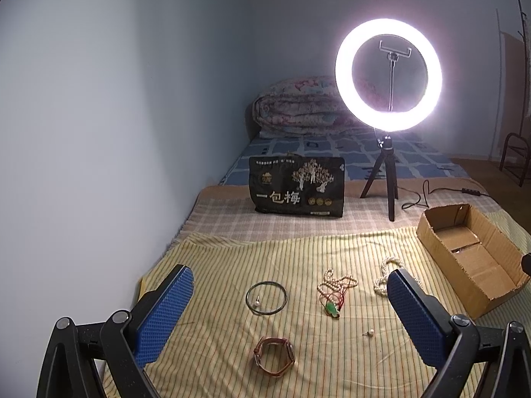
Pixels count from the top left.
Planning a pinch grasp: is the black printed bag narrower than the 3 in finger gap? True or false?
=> False
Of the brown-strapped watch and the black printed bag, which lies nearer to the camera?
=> Pretty sure it's the brown-strapped watch.
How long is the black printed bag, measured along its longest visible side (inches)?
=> I'd put the black printed bag at 9.3 in.
